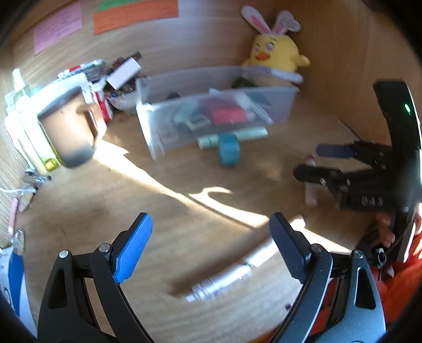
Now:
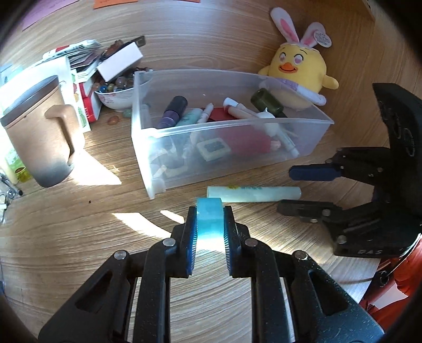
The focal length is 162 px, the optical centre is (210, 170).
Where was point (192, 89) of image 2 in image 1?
[182, 87]
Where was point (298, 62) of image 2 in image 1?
[269, 49]
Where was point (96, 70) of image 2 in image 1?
[106, 82]
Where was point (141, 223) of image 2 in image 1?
[146, 176]
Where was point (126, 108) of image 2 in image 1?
[133, 108]
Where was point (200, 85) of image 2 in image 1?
[187, 82]
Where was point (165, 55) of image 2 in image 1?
[159, 63]
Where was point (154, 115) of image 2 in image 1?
hidden
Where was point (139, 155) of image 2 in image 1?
[143, 124]
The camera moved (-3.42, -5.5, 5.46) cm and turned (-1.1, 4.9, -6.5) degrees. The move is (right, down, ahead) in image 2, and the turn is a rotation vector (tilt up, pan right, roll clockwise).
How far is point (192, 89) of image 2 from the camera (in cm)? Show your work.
Match in image 1: (182, 87)
Lens distortion: too large to triangulate
Depth by eye: about 23.9 cm
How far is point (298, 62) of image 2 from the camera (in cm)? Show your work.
Match in image 1: (269, 49)
Lens distortion: too large to triangulate
Depth by eye: about 26.0 cm
